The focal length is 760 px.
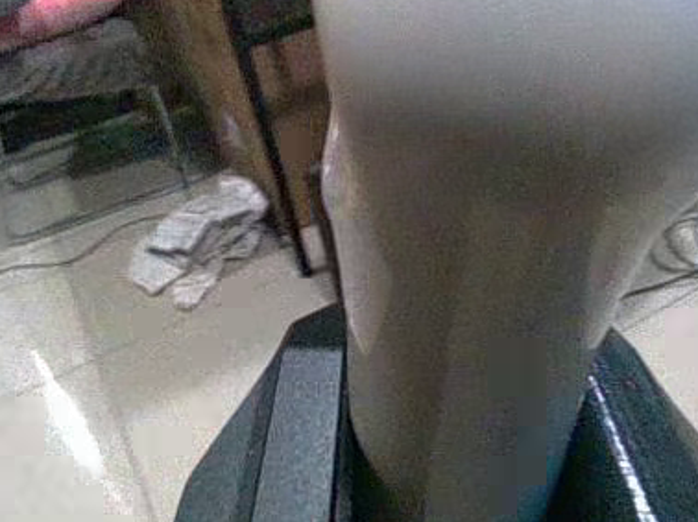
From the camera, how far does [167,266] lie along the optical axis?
140.4cm

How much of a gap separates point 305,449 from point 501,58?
0.04 m

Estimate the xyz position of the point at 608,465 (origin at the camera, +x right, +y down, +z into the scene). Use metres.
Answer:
(0.022, 0.017, 0.063)

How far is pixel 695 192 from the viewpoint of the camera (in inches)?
2.34

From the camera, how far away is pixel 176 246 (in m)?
1.37

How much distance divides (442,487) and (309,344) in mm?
18

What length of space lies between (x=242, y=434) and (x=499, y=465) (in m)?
0.02

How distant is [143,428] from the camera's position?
1.10 meters

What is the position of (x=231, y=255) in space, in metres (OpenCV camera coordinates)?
(-0.213, -0.010, 1.404)

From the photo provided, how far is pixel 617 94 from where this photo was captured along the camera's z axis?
0.05 metres

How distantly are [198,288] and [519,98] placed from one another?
4.343 ft

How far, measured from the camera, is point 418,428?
0.06 m

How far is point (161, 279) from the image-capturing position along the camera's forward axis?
1.39 metres

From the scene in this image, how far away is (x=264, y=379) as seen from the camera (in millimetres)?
71

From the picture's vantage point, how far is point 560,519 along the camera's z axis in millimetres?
68

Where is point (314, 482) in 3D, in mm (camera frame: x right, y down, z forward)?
(-3, 18, 61)
